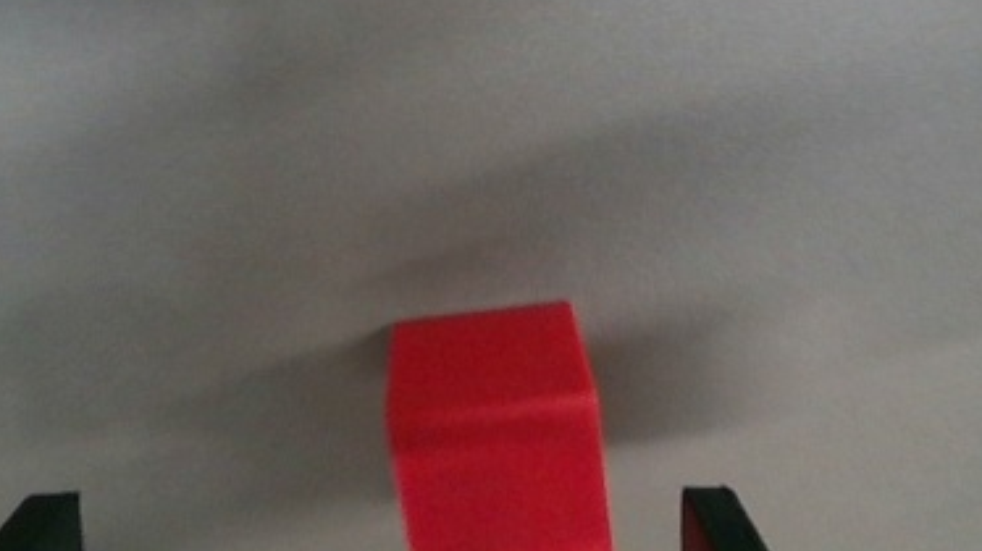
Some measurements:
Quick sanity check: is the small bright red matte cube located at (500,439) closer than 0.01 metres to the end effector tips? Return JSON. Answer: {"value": false}
